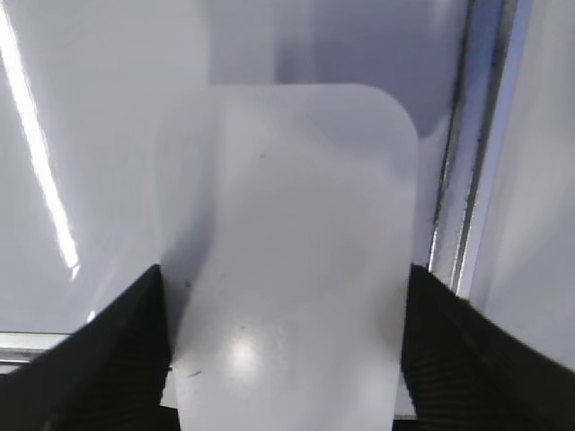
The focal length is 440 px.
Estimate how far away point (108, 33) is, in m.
0.150
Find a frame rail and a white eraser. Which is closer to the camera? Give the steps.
Frame rail: at (467, 180), depth ≈ 16.6 cm
White eraser: at (287, 224), depth ≈ 10.2 cm
Depths: 10.2 < 16.6
Closer to the camera: white eraser
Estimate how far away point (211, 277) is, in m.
0.106
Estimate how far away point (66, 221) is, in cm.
18.6
